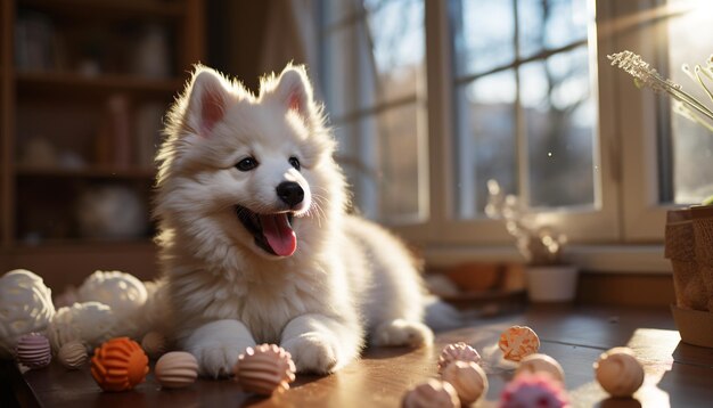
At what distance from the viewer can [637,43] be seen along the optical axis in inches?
67.0

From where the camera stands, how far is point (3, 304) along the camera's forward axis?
3.87 ft

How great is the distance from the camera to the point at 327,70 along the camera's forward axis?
10.7 feet

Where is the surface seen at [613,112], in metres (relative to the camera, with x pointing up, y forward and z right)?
(0.25, 1.80, 0.69)

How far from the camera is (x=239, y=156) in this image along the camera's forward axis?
45.5 inches

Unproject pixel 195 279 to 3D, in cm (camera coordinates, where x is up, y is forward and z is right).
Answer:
(-13, 119, -29)

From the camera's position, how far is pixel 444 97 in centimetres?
246

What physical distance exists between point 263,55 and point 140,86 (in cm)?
60

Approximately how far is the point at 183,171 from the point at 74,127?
97.1 inches

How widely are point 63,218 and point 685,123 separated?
2.72 m

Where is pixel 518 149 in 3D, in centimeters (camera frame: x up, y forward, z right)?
(18, 224, 54)

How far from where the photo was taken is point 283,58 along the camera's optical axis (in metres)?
3.10

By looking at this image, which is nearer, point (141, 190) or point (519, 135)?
point (519, 135)

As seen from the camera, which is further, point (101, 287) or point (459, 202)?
point (459, 202)

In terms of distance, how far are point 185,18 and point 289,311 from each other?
2.54 metres

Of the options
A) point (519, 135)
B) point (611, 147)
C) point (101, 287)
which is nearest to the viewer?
point (101, 287)

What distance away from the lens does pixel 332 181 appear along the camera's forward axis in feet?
4.25

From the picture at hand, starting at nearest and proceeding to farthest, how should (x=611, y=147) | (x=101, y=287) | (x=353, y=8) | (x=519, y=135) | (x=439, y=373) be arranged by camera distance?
(x=439, y=373) → (x=101, y=287) → (x=611, y=147) → (x=519, y=135) → (x=353, y=8)

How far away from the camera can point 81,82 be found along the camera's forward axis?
3.07 m

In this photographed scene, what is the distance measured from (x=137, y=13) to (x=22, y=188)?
3.30 feet

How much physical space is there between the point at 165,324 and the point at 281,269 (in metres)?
0.28

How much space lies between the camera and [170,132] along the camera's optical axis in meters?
1.28

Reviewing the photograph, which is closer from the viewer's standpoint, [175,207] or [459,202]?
[175,207]
